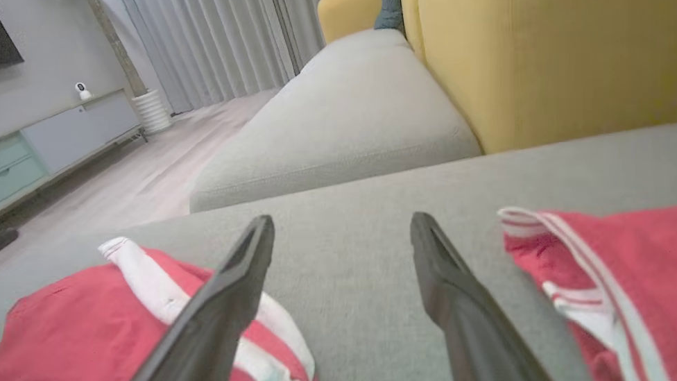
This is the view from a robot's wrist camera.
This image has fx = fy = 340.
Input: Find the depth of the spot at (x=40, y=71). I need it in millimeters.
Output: Estimated at 2529 mm.
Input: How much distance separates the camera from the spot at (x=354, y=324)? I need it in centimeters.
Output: Somewhere near 21.1 cm.
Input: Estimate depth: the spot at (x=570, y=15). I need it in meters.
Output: The camera is 0.395 m from the spot at (x=570, y=15).
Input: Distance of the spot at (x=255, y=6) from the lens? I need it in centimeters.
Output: Roughly 343.7 cm from the viewpoint.
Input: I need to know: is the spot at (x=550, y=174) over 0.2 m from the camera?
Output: yes
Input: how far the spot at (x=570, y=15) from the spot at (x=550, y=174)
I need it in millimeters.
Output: Somewhere around 224 mm.
